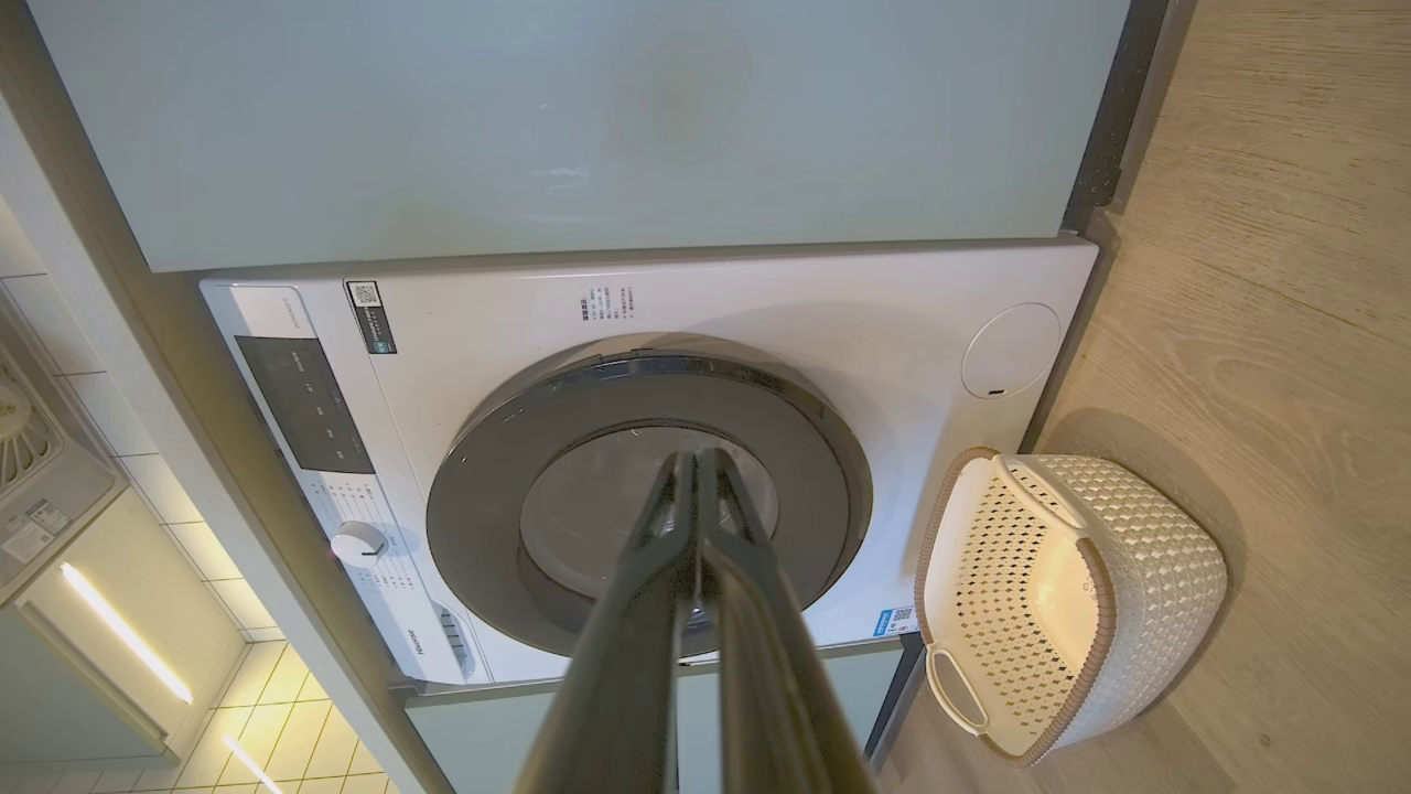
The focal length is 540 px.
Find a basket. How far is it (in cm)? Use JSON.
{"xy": [1146, 550], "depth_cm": 42.3}
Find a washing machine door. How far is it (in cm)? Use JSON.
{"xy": [495, 484], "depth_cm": 55.1}
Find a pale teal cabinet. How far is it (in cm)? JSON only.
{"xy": [552, 109], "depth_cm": 39.9}
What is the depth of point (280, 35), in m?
0.349
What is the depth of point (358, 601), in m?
0.674
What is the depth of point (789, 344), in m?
0.532
